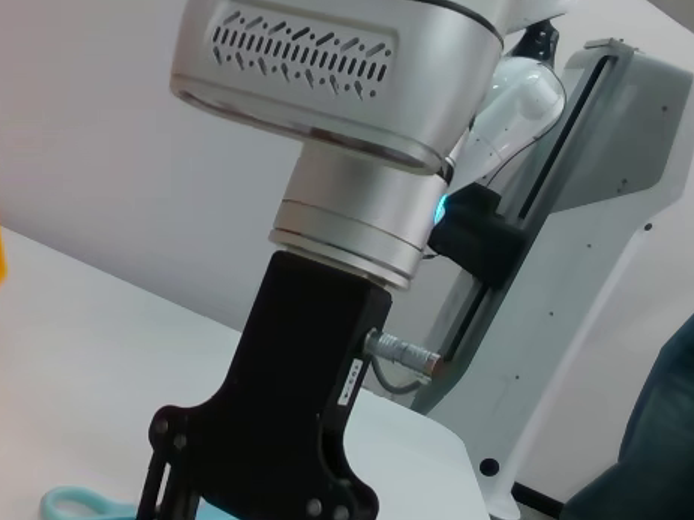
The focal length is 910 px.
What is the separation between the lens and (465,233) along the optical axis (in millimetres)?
2020

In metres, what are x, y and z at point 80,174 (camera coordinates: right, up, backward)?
(-0.228, 0.073, -0.774)

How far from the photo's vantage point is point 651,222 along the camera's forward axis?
193.9 centimetres

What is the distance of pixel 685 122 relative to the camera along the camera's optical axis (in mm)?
1889

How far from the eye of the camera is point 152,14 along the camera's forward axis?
2.460ft

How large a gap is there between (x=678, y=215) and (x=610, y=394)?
23.29 inches

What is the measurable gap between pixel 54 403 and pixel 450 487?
286mm

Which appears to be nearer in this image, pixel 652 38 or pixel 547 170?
pixel 547 170

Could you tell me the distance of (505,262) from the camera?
2.032 metres

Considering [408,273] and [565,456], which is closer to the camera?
[408,273]

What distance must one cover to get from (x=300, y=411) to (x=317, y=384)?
1.0cm

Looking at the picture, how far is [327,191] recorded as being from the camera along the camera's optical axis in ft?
0.985

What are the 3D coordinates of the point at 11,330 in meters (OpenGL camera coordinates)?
(-0.208, -0.044, -0.558)

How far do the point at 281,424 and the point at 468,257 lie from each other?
1.767m

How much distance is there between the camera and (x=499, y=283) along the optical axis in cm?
205.3

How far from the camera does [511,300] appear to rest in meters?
2.027

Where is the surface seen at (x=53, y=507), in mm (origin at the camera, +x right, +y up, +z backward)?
(-128, -108, -390)

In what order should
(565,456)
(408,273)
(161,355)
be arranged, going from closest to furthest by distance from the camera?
(408,273)
(161,355)
(565,456)

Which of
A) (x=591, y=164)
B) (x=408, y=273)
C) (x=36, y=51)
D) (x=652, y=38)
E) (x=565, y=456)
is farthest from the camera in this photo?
(x=565, y=456)

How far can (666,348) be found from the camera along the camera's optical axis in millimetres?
1385

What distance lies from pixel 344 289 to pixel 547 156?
1.791m

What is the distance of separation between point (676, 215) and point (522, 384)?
1.030 m

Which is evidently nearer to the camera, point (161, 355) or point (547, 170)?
point (161, 355)
